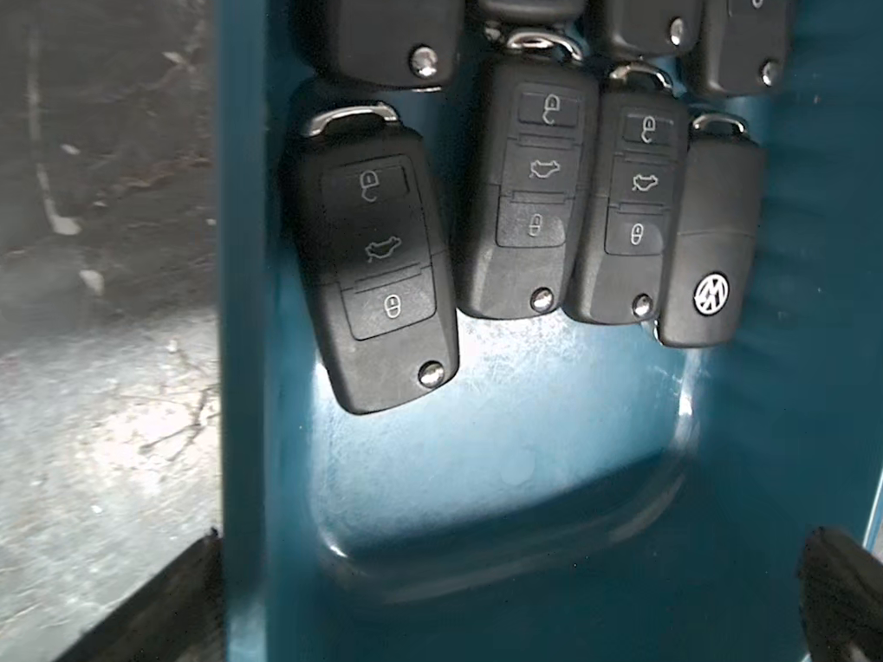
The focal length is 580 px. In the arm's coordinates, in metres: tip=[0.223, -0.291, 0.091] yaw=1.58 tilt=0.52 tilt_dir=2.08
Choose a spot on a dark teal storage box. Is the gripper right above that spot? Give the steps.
Dark teal storage box: at (512, 588)
Going straight down, the gripper lands at: (415, 412)
Error right in the picture: about 0.031 m
Error up in the picture: about -0.070 m
Picture right, in the arm's axes = (cos(yaw), sin(yaw)) = (cos(1.58), sin(1.58)) = (-0.009, 1.000)
Picture up, in the arm's axes = (-sin(yaw), cos(yaw)) = (-1.000, -0.009)
Move = error right * picture right + error up * picture up = 0.031 * (-0.009, 1.000) + (-0.070) * (-1.000, -0.009) = (0.070, 0.032) m
New position = tip + move = (0.223, -0.291) + (0.070, 0.032) = (0.293, -0.259) m
Length of the move = sqrt(0.070^2 + 0.032^2) = 0.077 m
Lined up (within 0.02 m)? 0.077 >= 0.02, so no
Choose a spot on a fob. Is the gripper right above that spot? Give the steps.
Fob: at (361, 181)
Going straight down, the gripper lands at: (415, 412)
Error right in the picture: about -0.011 m
Error up in the picture: about 0.054 m
Picture right, in the arm's axes = (cos(yaw), sin(yaw)) = (cos(1.58), sin(1.58)) = (-0.009, 1.000)
Picture up, in the arm's axes = (-sin(yaw), cos(yaw)) = (-1.000, -0.009)
Move = error right * picture right + error up * picture up = -0.011 * (-0.009, 1.000) + 0.054 * (-1.000, -0.009) = (-0.054, -0.011) m
New position = tip + move = (0.223, -0.291) + (-0.054, -0.011) = (0.169, -0.302) m
Length of the move = sqrt((-0.054)^2 + (-0.011)^2) = 0.055 m
Lined up (within 0.02 m)? 0.055 >= 0.02, so no
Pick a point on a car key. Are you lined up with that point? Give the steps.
Car key: at (645, 116)
Going straight down, the gripper lands at: (415, 412)
Error right in the picture: about 0.066 m
Error up in the picture: about 0.066 m
Picture right, in the arm's axes = (cos(yaw), sin(yaw)) = (cos(1.58), sin(1.58)) = (-0.009, 1.000)
Picture up, in the arm's axes = (-sin(yaw), cos(yaw)) = (-1.000, -0.009)
Move = error right * picture right + error up * picture up = 0.066 * (-0.009, 1.000) + 0.066 * (-1.000, -0.009) = (-0.067, 0.065) m
New position = tip + move = (0.223, -0.291) + (-0.067, 0.065) = (0.156, -0.226) m
Length of the move = sqrt((-0.067)^2 + 0.065^2) = 0.093 m
Lined up (within 0.02 m)? 0.093 >= 0.02, so no
